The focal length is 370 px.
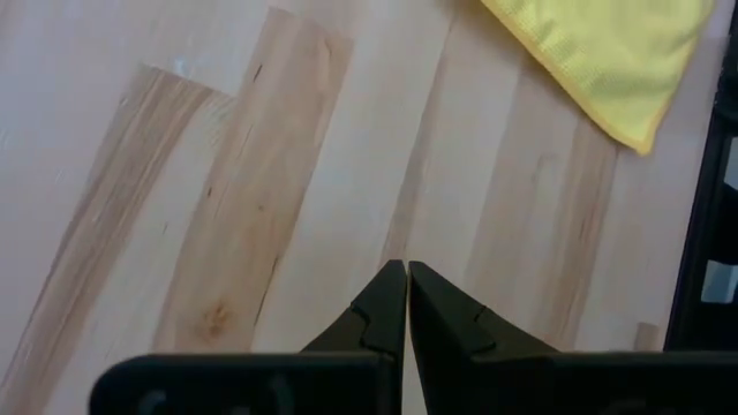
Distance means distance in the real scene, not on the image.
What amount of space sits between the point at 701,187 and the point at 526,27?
0.159m

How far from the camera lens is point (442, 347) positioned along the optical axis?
0.228 feet

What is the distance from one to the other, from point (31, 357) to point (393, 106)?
0.617 ft

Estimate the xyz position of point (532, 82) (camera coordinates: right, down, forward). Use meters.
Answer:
(0.090, -0.072, 0.209)

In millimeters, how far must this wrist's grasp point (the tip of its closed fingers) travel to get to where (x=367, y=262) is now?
74

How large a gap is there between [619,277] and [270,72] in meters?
0.226

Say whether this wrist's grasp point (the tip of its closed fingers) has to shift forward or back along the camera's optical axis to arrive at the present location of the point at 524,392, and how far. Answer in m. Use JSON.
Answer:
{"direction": "back", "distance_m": 0.069}

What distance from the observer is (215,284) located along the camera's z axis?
0.165 metres

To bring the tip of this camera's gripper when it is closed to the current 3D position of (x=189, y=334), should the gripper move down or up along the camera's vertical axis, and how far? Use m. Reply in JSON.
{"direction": "down", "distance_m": 0.035}

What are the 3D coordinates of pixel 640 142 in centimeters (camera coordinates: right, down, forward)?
(16.4, -4.2, 22.5)

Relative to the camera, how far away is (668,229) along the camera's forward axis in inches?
9.08

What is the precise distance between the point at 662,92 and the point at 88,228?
321 millimetres

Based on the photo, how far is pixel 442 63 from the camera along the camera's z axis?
0.640ft

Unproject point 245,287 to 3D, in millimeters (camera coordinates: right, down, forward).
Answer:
(-57, 35, 168)

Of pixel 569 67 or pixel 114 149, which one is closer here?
pixel 114 149

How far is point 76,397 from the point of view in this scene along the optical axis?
0.494 feet

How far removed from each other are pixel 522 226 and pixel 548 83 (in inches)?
3.29

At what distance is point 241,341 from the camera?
6.56 inches

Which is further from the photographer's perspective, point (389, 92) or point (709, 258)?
point (709, 258)

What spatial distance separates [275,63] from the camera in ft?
0.570

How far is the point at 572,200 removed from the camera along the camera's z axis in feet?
0.700

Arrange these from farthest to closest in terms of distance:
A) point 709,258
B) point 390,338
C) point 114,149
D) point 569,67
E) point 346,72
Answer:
1. point 709,258
2. point 569,67
3. point 346,72
4. point 114,149
5. point 390,338

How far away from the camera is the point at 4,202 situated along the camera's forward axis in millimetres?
146

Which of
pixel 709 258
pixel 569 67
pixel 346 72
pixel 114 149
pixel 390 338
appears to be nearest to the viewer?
pixel 390 338

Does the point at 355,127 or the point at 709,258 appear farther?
the point at 709,258

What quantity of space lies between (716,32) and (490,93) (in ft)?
0.585

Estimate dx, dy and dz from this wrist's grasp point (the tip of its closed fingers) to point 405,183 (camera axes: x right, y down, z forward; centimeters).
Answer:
(0.6, -3.3, 7.9)
